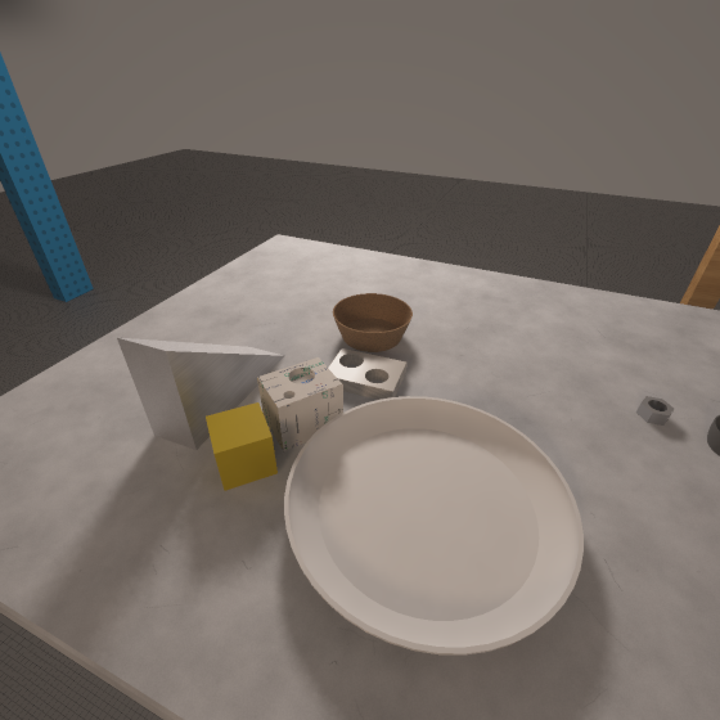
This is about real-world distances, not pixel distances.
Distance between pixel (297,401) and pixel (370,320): 23.3 cm
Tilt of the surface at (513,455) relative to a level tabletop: 30 degrees
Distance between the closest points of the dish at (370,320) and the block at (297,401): 8.5 cm
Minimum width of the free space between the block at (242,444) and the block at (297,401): 0.9 cm
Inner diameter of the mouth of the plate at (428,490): 21.1 cm
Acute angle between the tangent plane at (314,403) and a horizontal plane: 89 degrees
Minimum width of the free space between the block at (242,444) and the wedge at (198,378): 1.8 cm
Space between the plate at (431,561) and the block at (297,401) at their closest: 0.5 cm
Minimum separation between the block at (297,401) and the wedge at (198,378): 3.5 cm
